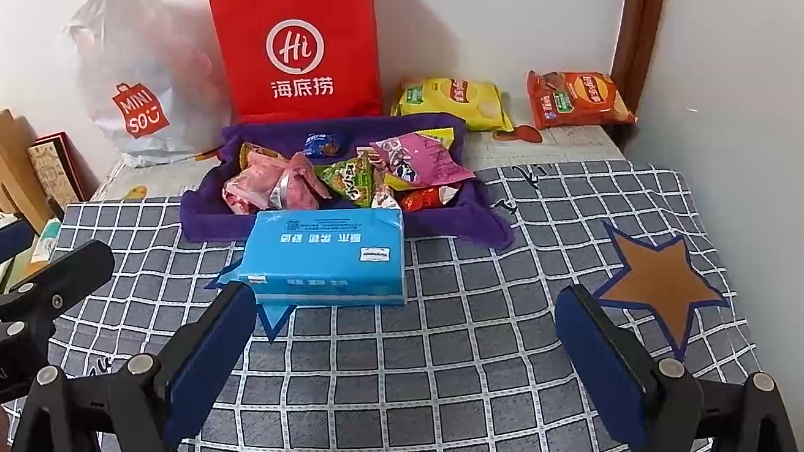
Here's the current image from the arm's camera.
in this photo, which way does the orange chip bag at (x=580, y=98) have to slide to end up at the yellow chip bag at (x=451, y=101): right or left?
Left.

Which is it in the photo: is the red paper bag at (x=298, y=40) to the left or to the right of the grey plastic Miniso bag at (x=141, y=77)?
Right.

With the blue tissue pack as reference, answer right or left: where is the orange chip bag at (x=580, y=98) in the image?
Right.

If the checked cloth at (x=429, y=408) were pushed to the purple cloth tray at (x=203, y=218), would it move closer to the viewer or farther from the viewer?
Farther.

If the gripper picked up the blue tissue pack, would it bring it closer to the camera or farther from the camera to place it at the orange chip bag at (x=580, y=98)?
Farther.

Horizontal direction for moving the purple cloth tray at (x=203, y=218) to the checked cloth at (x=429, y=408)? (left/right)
Right.

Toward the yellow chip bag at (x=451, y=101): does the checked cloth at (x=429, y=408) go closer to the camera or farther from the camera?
Farther.

